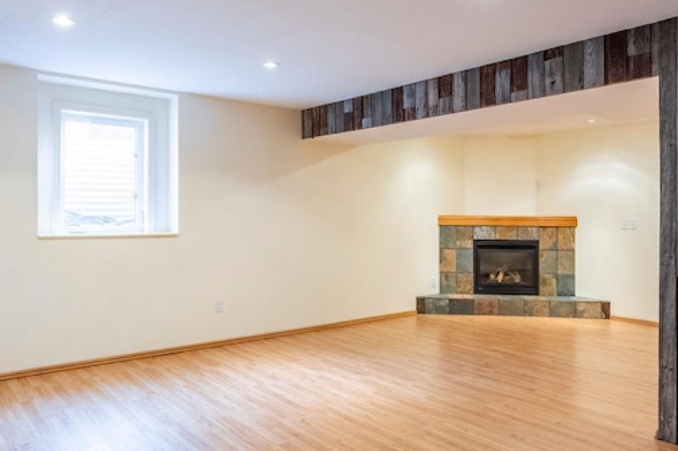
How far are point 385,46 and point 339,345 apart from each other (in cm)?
299

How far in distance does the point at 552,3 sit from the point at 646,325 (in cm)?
480

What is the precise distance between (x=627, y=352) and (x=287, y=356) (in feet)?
10.6

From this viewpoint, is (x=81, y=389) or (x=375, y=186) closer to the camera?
(x=81, y=389)

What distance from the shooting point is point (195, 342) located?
5069mm

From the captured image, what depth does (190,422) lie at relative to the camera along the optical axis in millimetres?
3207

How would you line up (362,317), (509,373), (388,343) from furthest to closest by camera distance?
(362,317) → (388,343) → (509,373)

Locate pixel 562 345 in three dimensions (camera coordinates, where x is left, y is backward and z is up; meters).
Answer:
(-2.25, -5.19, -1.20)

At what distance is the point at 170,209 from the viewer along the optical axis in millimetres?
5101

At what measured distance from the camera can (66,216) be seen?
179 inches

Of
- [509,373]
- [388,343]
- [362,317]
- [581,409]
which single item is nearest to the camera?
[581,409]

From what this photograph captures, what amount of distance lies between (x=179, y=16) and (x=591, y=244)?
585 centimetres

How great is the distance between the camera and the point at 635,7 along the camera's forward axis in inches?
111

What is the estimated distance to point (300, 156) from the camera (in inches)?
232

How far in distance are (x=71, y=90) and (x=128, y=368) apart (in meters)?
2.45

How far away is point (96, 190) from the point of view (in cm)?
471

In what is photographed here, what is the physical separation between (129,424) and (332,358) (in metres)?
1.99

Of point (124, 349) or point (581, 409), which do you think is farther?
point (124, 349)

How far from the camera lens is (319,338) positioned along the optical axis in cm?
558

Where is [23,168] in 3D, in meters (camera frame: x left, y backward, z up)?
(2.54, -4.20, 0.45)

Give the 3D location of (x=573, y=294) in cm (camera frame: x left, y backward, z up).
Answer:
(-315, -696, -92)

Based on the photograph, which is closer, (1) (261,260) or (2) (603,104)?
(2) (603,104)

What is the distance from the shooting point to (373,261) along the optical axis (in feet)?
21.6
